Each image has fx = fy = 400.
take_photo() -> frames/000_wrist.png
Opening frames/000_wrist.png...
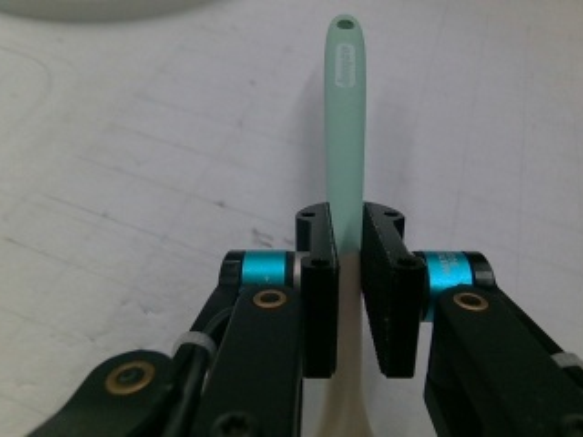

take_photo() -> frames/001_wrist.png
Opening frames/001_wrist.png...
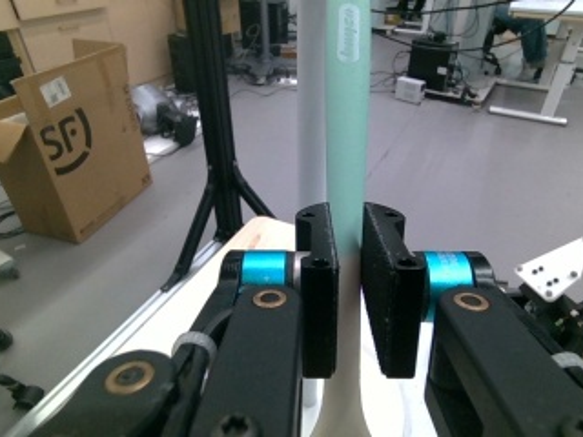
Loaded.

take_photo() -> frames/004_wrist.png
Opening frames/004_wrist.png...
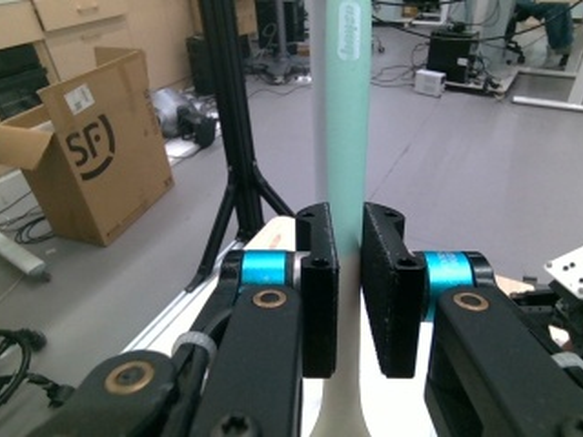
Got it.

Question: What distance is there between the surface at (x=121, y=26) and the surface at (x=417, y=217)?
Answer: 227.0 cm

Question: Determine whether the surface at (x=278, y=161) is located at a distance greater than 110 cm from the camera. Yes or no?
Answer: Yes

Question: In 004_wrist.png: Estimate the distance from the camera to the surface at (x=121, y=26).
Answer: 259.4 cm

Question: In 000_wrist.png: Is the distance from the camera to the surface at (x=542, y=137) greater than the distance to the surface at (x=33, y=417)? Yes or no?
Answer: Yes

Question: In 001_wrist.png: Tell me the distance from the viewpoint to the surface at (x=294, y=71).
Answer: 344.8 cm

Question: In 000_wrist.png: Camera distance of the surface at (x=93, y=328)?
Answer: 11.6 cm

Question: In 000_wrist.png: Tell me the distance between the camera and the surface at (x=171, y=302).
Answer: 12.1 cm

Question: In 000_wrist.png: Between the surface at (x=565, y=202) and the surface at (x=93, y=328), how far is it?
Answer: 17.2 cm

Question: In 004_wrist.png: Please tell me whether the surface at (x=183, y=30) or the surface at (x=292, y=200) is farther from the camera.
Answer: The surface at (x=183, y=30)

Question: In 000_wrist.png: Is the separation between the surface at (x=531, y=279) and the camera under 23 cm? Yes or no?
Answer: Yes

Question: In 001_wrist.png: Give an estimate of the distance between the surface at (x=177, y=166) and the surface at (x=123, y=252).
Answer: 71.0 cm

